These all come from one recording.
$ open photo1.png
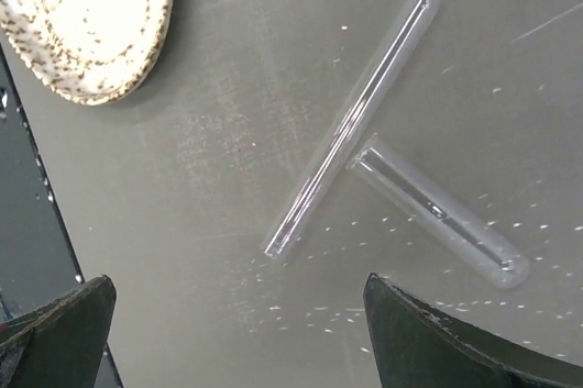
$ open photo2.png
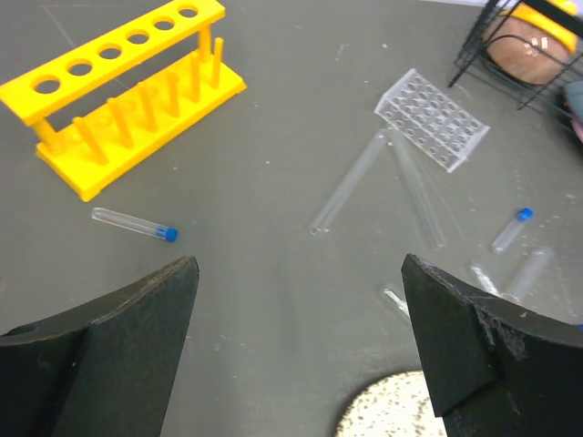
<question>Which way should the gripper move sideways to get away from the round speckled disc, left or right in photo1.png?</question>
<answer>Right</answer>
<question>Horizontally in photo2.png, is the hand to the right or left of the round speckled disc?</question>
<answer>Left</answer>
